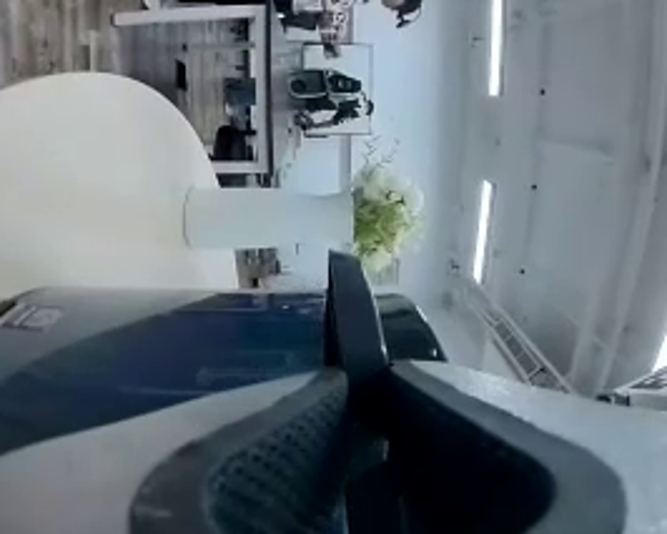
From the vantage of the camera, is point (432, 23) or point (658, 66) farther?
point (432, 23)

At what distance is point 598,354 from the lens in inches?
127.11

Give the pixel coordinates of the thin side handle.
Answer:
(352, 322)

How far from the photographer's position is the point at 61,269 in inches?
10.61

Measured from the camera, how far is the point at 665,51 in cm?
191.1

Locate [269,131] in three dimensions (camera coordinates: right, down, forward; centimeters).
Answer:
(-29.5, -60.0, 161.6)

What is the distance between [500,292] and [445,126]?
2.42 metres

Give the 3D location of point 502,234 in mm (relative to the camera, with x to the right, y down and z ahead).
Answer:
(2190, -367, 4642)

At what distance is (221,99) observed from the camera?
351.5 cm

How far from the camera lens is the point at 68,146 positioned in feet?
0.84

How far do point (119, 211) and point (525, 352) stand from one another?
4141 millimetres

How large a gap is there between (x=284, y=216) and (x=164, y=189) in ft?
0.55

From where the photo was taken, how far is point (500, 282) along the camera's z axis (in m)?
4.85

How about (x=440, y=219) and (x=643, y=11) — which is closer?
(x=643, y=11)

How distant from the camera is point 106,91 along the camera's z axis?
28.3 centimetres

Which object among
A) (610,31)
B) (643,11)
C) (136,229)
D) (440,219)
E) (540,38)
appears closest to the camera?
(136,229)

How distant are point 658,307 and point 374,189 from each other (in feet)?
11.02

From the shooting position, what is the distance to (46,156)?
0.23m
